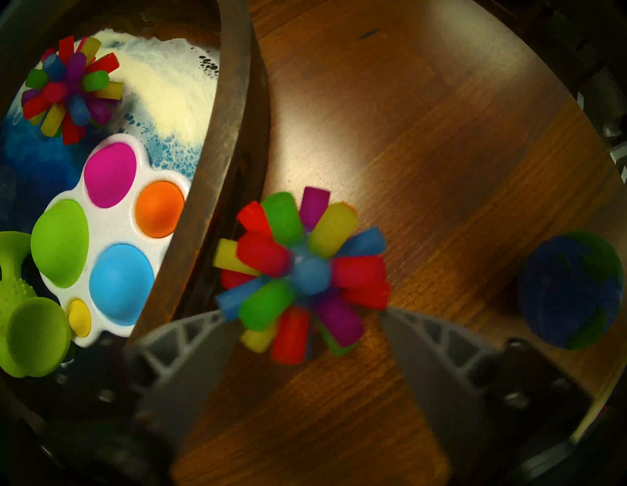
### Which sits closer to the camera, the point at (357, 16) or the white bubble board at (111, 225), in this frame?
The white bubble board at (111, 225)

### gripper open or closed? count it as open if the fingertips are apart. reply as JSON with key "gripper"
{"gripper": "open"}

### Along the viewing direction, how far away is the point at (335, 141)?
14.6 centimetres

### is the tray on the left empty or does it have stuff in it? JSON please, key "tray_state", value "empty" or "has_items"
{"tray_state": "has_items"}

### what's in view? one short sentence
Two multicolored spiky balls, a white toy with colored bubbles, a green toy with a rounded cup shape, a blue and green globe-like ball, a tray, a wooden table and the gripper's fingers.

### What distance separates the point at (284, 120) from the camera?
14.9 centimetres

